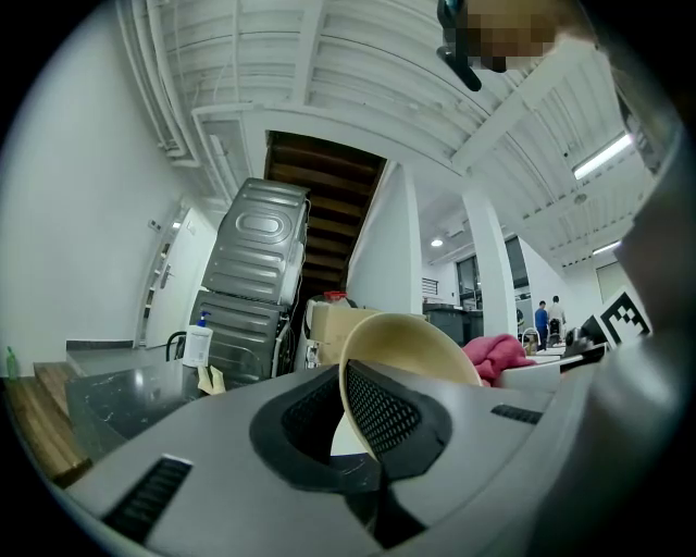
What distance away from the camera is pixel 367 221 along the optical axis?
2.041m

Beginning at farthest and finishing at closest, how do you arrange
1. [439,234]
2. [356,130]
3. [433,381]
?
[439,234], [356,130], [433,381]

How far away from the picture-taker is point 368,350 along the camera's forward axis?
0.421 feet

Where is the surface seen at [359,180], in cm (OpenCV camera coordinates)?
(11.8, -114.3, 172.5)

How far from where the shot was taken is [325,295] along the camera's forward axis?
3.535 ft

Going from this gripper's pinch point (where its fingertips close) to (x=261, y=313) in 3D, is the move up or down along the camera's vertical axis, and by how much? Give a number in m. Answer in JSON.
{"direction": "down", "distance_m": 0.135}

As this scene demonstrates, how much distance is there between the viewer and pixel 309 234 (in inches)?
83.28

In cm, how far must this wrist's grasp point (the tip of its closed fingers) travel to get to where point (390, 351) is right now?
4.0

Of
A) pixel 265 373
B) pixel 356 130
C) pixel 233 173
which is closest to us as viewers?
pixel 265 373

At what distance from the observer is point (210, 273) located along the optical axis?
2.526 ft

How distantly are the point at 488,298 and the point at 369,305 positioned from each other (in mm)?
1164

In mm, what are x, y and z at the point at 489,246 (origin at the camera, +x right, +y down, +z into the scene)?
(1341, -311, 1270)

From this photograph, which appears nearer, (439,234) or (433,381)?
(433,381)

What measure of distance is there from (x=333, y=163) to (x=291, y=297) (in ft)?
4.823

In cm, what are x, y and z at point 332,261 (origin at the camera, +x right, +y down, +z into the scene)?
(-24.8, -25.3, 238.2)

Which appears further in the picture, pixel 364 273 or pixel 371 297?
pixel 364 273

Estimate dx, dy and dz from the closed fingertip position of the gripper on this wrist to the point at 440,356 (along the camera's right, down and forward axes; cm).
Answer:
(7.5, 1.6, 1.9)

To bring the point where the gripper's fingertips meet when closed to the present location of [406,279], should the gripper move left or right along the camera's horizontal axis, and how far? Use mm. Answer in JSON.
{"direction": "right", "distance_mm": 399}

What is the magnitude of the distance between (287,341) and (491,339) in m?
1.173

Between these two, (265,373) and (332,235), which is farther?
(332,235)

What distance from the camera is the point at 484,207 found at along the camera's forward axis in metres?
1.343

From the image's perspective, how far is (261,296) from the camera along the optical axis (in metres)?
0.836

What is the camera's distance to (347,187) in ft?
5.577

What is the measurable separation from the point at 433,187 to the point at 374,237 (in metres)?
1.430

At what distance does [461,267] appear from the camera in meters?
4.615

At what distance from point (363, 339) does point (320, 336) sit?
0.643 meters

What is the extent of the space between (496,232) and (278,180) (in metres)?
2.362
